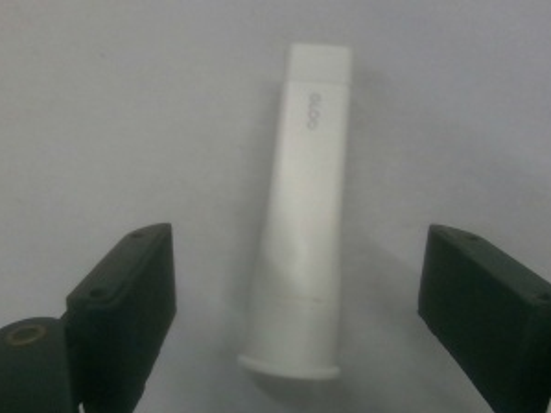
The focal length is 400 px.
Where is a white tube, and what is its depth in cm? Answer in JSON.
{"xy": [303, 222], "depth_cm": 10.2}
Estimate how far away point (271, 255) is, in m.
0.10
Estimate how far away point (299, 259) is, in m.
0.10
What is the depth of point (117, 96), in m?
0.14
